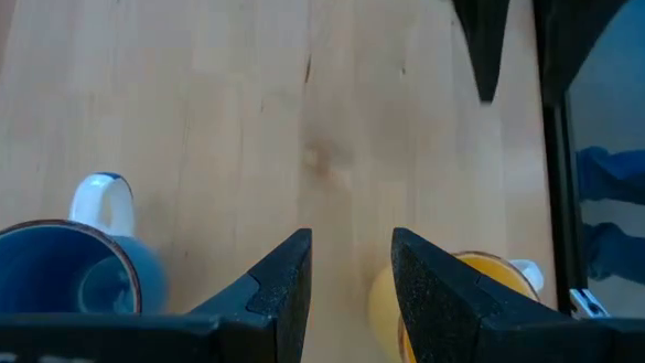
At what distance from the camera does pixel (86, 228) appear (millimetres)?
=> Close to 167 mm.
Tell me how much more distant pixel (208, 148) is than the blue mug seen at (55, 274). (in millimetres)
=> 68 mm farther.
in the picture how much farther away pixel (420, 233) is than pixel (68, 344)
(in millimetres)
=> Estimated 270 mm.
